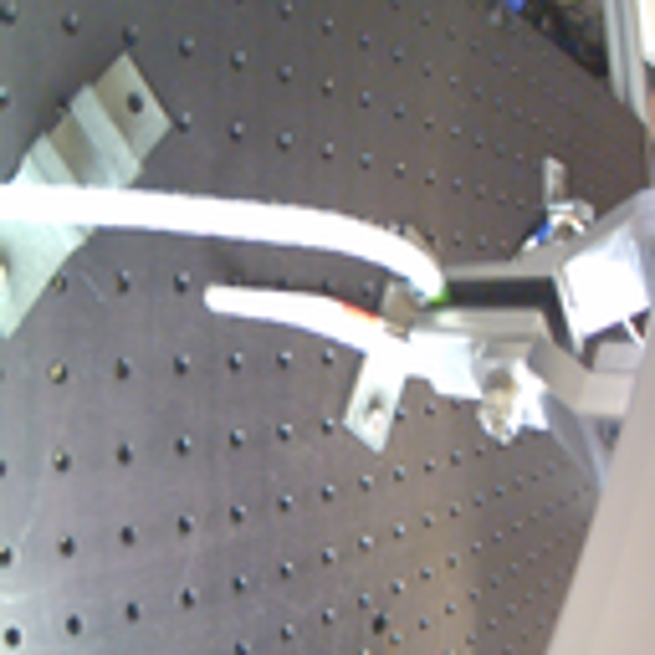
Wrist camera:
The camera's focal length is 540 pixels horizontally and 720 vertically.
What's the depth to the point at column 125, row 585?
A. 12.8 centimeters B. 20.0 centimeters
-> B
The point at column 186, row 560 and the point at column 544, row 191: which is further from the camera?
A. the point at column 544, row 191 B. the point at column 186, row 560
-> A
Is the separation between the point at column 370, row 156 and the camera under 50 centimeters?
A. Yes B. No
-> A
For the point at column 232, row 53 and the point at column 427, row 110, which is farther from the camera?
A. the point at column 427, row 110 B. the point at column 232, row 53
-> A
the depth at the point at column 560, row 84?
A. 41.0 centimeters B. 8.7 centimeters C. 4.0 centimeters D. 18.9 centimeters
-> A
